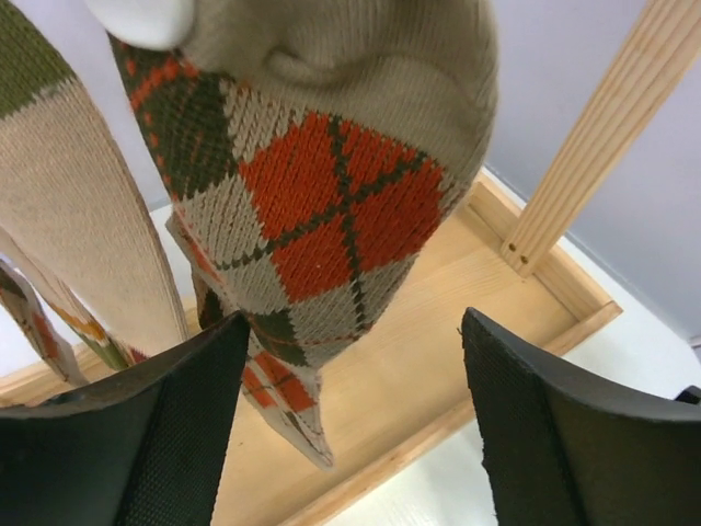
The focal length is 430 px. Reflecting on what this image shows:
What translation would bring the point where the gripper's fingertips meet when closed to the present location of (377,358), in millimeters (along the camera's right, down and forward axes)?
(23, 79, 301)

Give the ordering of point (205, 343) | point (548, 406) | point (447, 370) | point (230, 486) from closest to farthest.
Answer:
point (548, 406) < point (205, 343) < point (230, 486) < point (447, 370)

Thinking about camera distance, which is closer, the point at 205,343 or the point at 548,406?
the point at 548,406

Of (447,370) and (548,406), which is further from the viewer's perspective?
(447,370)

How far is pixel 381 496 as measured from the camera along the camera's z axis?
383 millimetres

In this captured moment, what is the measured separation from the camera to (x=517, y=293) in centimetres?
50.9

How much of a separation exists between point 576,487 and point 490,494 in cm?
37.2

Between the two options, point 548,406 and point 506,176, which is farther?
point 506,176

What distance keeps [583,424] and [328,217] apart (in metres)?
0.065

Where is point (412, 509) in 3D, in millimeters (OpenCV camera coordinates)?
(50, 217, 379)

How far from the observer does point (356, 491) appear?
338 millimetres

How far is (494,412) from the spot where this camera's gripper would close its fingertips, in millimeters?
56

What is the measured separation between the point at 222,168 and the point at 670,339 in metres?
0.575

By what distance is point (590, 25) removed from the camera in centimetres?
47.9

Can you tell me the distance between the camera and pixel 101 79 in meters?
0.424

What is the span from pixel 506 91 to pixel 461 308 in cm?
33.2

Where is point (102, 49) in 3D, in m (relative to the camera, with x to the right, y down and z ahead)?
(-0.244, -0.207, 0.407)

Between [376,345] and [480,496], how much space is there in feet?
0.560

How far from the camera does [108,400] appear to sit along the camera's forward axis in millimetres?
74

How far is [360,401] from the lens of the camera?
42.4cm

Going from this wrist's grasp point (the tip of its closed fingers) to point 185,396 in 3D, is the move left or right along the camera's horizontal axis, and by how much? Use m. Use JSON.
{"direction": "left", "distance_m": 0.037}

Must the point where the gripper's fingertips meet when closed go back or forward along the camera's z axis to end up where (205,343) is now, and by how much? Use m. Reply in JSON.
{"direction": "back", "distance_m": 0.037}

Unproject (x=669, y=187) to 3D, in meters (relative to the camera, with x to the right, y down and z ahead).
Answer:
(0.361, -0.089, 0.488)

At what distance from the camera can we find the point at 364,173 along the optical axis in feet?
0.304

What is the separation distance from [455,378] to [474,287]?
4.62 inches

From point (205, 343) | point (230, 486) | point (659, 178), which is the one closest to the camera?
point (205, 343)

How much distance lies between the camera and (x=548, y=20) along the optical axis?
0.515 meters
